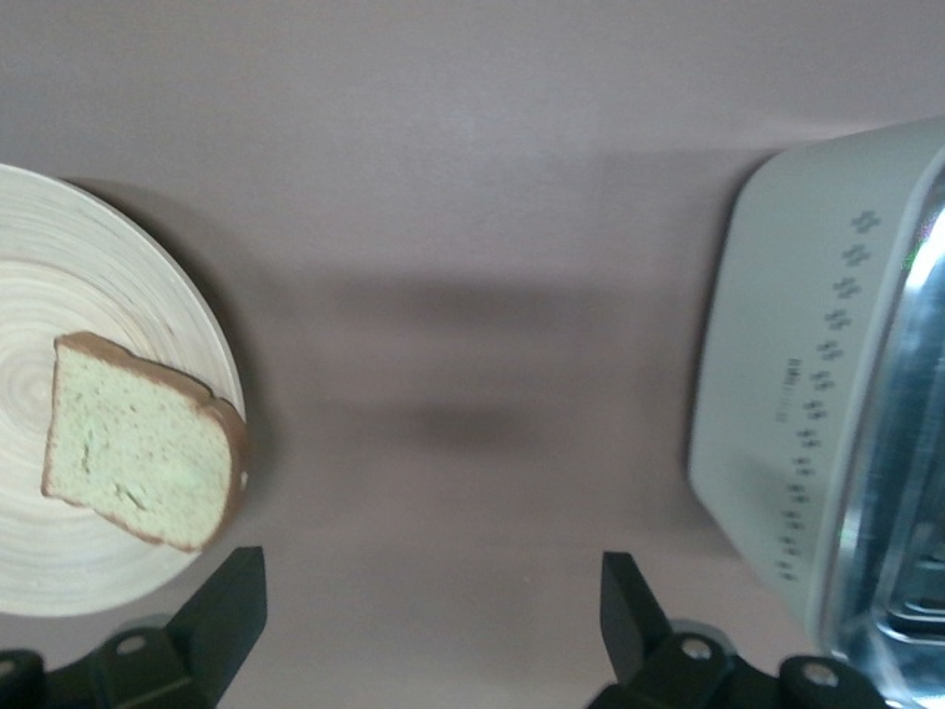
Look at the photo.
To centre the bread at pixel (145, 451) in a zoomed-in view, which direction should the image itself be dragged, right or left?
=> Right
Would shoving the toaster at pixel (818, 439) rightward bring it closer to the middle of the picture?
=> No
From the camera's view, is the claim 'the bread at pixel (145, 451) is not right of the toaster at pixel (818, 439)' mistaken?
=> No
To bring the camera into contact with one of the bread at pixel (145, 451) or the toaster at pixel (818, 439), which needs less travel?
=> The toaster
